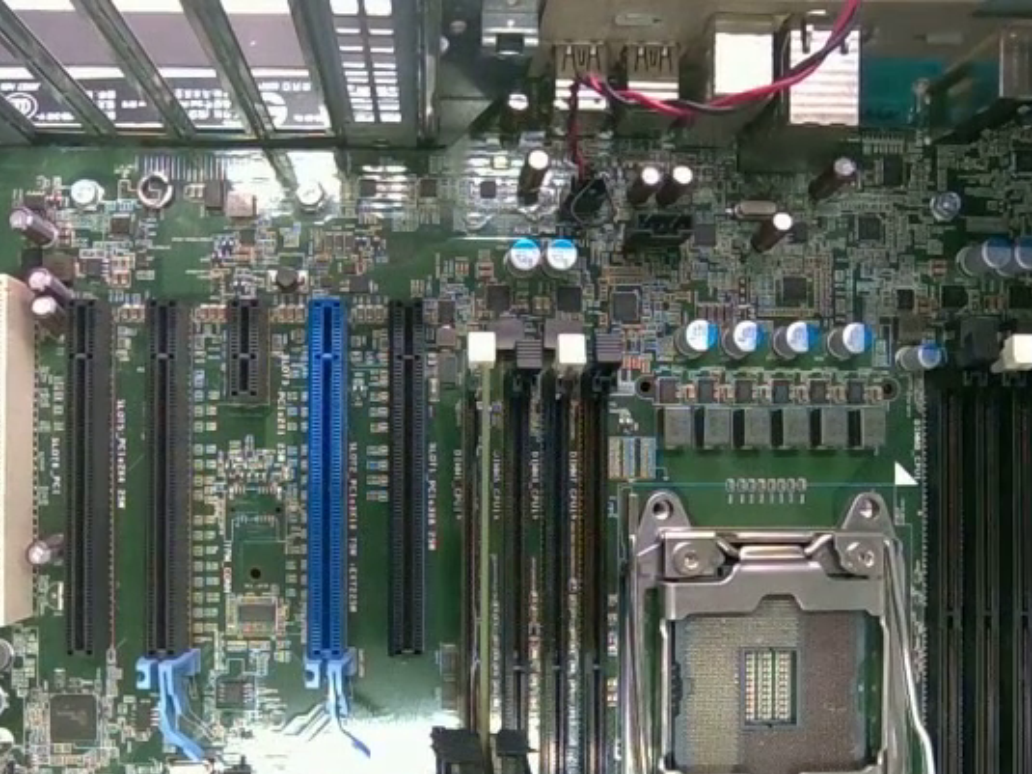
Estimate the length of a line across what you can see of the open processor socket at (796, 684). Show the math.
Physical size ≈ 7.9 cm
Endpoints: (621, 683), (915, 686)
Size in pixels = √((915 − 621)² + (686 − 683)²) = 294 px
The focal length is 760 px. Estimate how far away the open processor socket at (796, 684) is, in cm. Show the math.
Depth = focal length × physical size ÷ size in pixels = 760 × 7.9 ÷ 294 = 20.4 cm
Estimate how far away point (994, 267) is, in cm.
20.2
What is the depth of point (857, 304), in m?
0.20
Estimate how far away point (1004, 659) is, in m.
0.20
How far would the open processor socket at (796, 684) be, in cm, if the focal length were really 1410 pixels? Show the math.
Depth = focal length × physical size ÷ size in pixels = 1410 × 7.9 ÷ 294 = 37.9 cm
